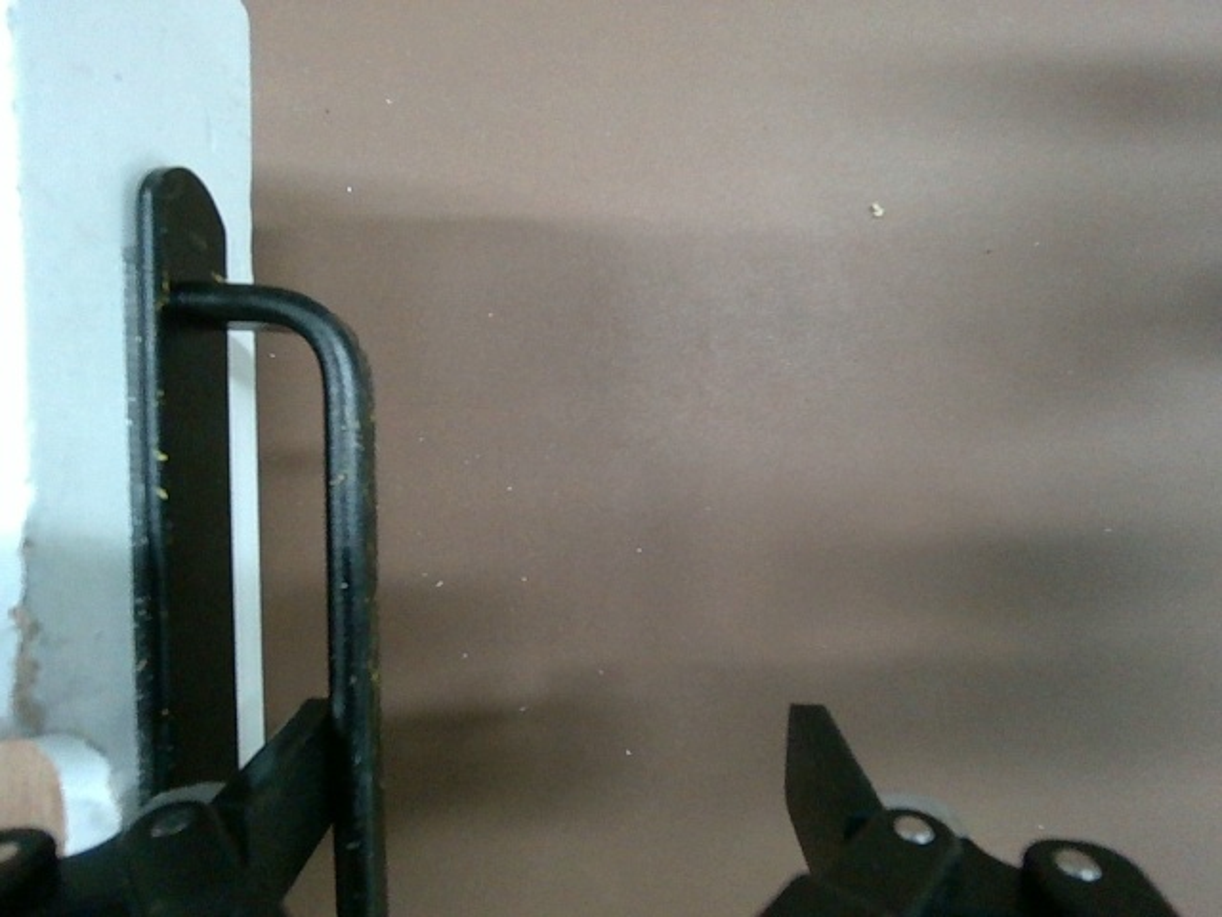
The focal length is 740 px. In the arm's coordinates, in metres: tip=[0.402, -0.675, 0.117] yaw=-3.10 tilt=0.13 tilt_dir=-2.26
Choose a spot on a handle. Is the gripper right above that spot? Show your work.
Handle: at (344, 572)
Spot straight below the gripper: (564, 628)
Offset right in the picture ~ -0.040 m
Offset up in the picture ~ 0.044 m
Picture right, in the arm's axes = (cos(yaw), sin(yaw)) = (cos(-3.10), sin(-3.10)) = (-0.999, -0.042)
Picture up, in the arm's axes = (-sin(yaw), cos(yaw)) = (0.042, -0.999)
Move = offset right * picture right + offset up * picture up = -0.040 * (-0.999, -0.042) + 0.044 * (0.042, -0.999) = (0.042, -0.042) m
New position = tip + move = (0.402, -0.675) + (0.042, -0.042) = (0.444, -0.717) m
Distance to move = sqrt(0.042**2 + (-0.042)**2) = 0.059 m
Lined up (within 0.02 m)? 0.059 >= 0.02, so no
